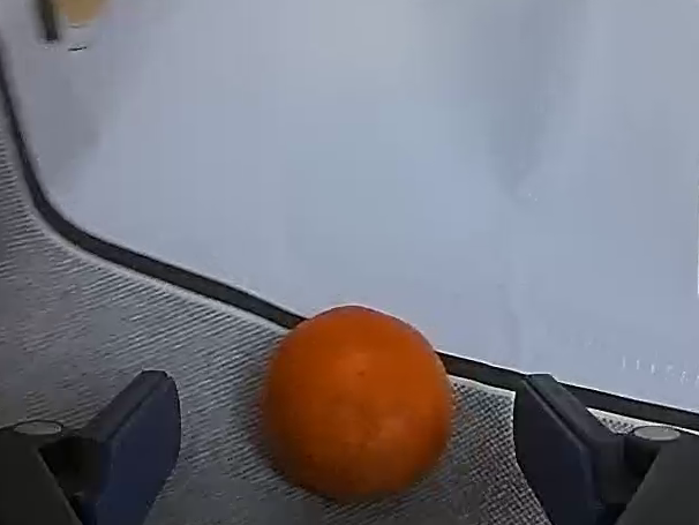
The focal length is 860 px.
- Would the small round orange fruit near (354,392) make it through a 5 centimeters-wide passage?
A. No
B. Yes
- B
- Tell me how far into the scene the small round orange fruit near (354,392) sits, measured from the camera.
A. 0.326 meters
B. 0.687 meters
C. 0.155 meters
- C
